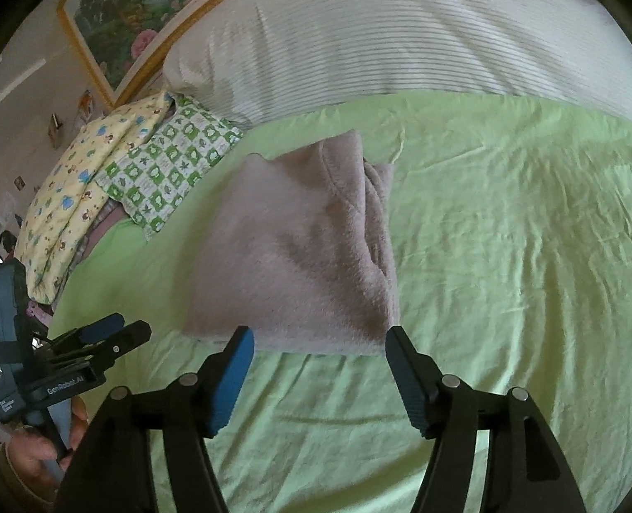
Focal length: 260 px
<question>Tell me which of the surface at [236, 407] and the surface at [218, 117] sits nearer to the lens.
A: the surface at [236, 407]
B: the surface at [218, 117]</question>
<answer>A</answer>
<question>I need to know: is the surface at [299, 181] nearer the camera than the surface at [465, 279] is?
A: Yes
B: No</question>
<answer>B</answer>
<question>Which is closer to the camera if you compare the surface at [213, 159] and the surface at [259, 335]?
A: the surface at [259, 335]
B: the surface at [213, 159]</question>
<answer>A</answer>
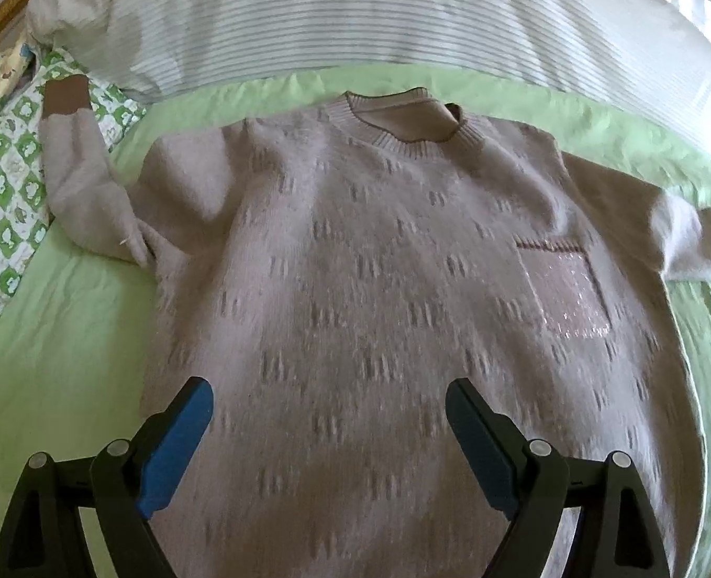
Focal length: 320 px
<question>Tell me which of the surface at [362, 328] and the surface at [502, 123] sits nearer to the lens.
A: the surface at [362, 328]
B: the surface at [502, 123]</question>
<answer>A</answer>
<question>Which is closer to the camera if you compare the surface at [107, 440] and the surface at [401, 210]?
A: the surface at [401, 210]
B: the surface at [107, 440]</question>
<answer>B</answer>
